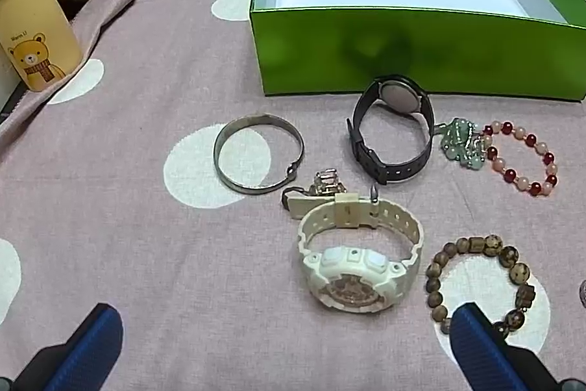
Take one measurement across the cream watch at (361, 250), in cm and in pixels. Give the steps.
Actual size ~ 6.2 cm
Opposite edges: (354, 193), (369, 311)
Size in the image = sqrt((369 - 354)**2 + (311 - 193)**2) = 119 px
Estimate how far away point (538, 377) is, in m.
0.070
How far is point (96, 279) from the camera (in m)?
0.219
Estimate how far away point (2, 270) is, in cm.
22.5
